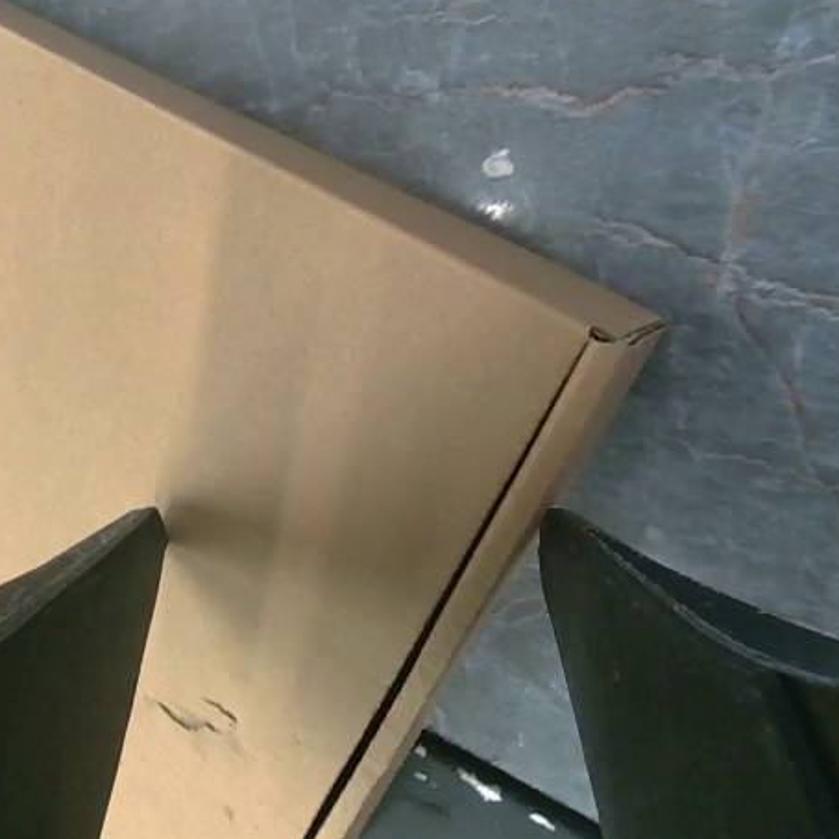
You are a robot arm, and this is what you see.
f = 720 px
the cardboard at [76, 296] from gripper fingertips (inches)	3.0
